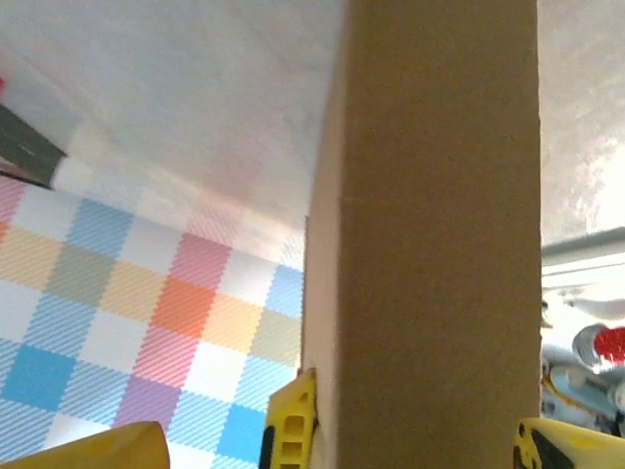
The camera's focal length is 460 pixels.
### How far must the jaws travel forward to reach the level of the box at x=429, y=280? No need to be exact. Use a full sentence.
The approach depth from the fingertips to the box at x=429, y=280 is about 4 cm.

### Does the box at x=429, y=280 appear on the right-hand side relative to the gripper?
Yes.

